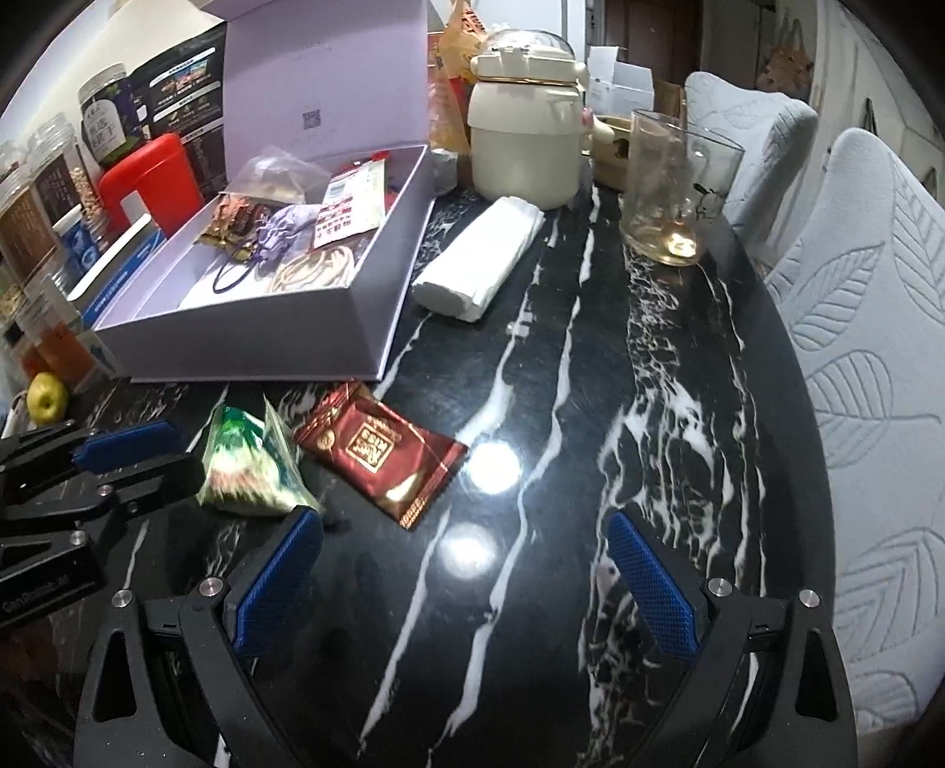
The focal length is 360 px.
> From the camera's view, to reach the green packet at pixel x=251, y=468, which way must the chocolate wrapper at pixel x=398, y=462 travel horizontally?
left
> Does the chocolate wrapper at pixel x=398, y=462 measure under 0.08m across? Reply YES or NO.
YES
